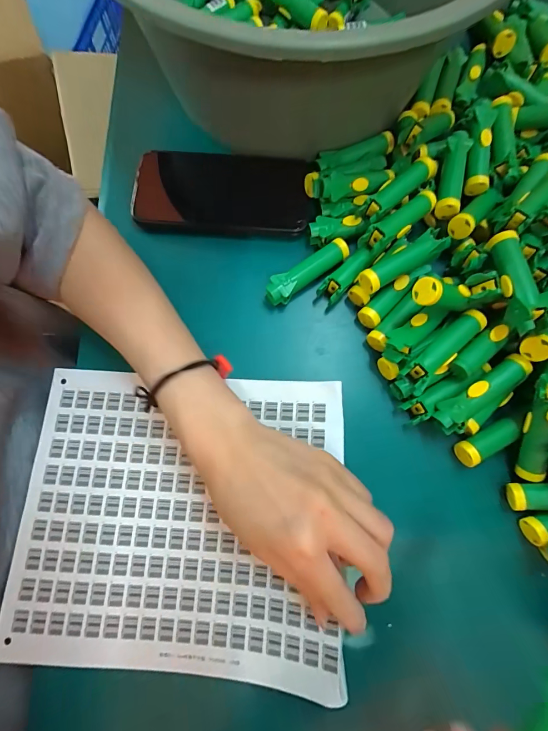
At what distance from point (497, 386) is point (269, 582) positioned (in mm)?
222

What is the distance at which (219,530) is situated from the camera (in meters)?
0.258

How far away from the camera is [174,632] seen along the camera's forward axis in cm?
24.3

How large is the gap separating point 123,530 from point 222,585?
3.37 inches

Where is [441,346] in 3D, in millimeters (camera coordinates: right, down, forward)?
(128, -14, 259)

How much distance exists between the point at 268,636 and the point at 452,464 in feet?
0.619

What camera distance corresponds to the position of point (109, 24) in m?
1.017

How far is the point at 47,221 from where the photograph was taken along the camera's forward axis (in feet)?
0.739

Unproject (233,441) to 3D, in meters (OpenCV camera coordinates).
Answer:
(-0.026, 0.048, 0.215)

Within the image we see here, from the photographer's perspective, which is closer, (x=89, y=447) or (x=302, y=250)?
(x=89, y=447)

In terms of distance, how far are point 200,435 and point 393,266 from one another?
19.9cm

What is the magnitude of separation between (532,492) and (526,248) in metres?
0.185

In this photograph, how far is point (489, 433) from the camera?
264 millimetres

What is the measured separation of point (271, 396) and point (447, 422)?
0.135m

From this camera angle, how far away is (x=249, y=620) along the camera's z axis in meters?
0.241

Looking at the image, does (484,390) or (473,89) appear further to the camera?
(473,89)

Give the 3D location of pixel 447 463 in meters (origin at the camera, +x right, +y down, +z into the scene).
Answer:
(0.142, 0.080, 0.278)

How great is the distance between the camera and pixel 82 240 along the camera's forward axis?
0.237m

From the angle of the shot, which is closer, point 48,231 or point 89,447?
point 48,231

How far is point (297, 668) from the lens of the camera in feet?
0.740

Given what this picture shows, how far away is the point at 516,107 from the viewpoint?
317mm

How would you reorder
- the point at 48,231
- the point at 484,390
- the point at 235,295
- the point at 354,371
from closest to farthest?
the point at 48,231
the point at 484,390
the point at 354,371
the point at 235,295

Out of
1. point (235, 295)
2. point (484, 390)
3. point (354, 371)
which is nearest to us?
point (484, 390)
